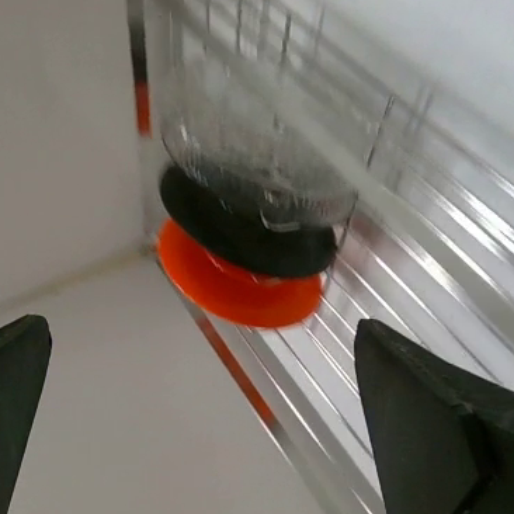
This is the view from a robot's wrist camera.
After a horizontal flip (left swapped with right), which half of the image would the part of the rack at column 455, row 256 be in, left or right?
a. left
b. right
Answer: a
Does moving the rack at column 455, row 256 to the image centre require increasing its x-coordinate?
a. no
b. yes
Answer: a
